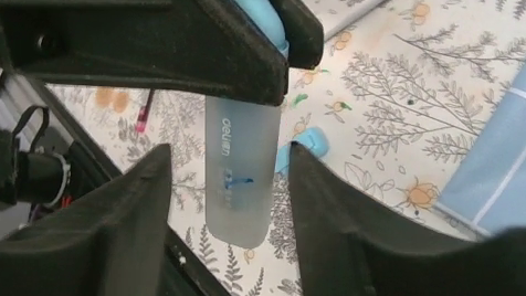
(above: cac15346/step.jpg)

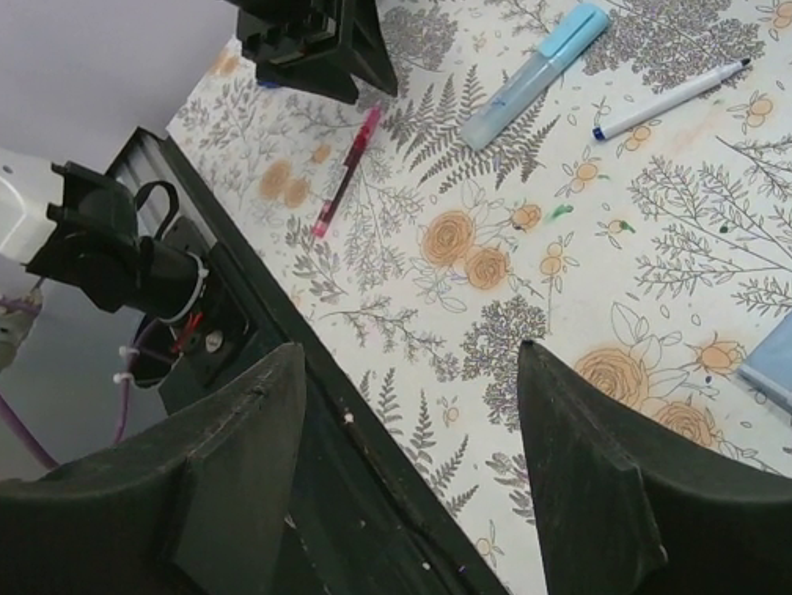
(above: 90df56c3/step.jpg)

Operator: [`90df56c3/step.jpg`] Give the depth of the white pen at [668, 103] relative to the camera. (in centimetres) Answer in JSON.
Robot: {"answer_cm": 34}
